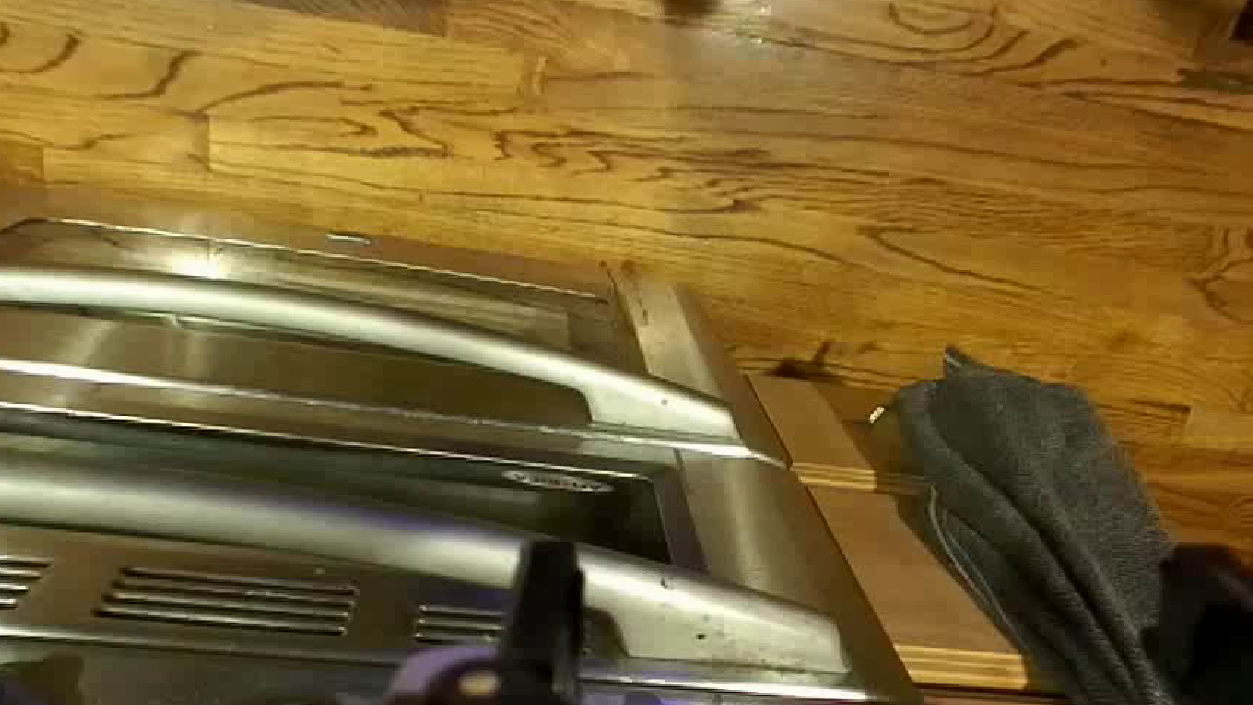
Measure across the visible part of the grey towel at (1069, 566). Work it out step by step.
Actual span ≈ 13.1 cm
Opposite edges: (992, 616), (1155, 511)
Span in pixels = √((1155 − 992)² + (616 − 511)²) = 194 px
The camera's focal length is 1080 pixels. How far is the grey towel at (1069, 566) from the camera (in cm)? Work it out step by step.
Distance from the camera = focal length × actual span / span in pixels = 1080 × 13.1 / 194 = 72.9 cm
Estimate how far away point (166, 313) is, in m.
0.71
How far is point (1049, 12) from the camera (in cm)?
118.6
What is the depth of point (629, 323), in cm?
101.6
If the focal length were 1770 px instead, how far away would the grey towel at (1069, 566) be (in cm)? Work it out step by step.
Distance from the camera = focal length × actual span / span in pixels = 1770 × 13.1 / 194 = 119.5 cm
